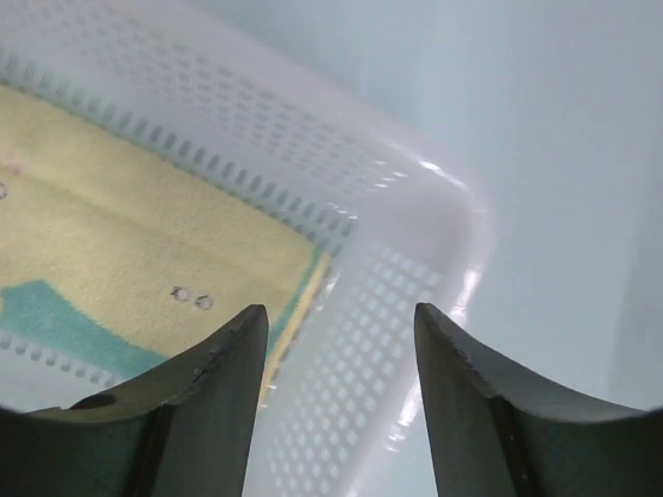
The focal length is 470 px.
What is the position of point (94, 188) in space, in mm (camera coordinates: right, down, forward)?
(-132, -34, 269)

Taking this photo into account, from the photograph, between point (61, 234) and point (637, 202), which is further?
point (637, 202)

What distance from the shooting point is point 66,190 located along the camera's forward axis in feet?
0.876

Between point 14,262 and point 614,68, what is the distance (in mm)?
387

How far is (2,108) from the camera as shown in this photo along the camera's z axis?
0.254m

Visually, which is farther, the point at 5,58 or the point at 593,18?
the point at 593,18

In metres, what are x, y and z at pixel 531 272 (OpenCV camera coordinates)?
(0.140, 0.017, 0.324)

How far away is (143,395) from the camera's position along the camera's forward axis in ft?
0.253

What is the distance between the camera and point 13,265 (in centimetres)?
26.7

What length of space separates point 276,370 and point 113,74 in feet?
0.636

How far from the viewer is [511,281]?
322mm

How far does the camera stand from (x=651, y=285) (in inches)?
13.31

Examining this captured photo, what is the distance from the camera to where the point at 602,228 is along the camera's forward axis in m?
0.327

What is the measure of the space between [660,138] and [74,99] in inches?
14.67

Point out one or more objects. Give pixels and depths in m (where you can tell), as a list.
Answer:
- towel (116, 239): 0.274 m
- basket (436, 221)

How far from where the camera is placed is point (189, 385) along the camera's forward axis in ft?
0.273

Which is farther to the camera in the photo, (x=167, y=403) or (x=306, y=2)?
(x=306, y=2)

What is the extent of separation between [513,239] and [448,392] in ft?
0.776
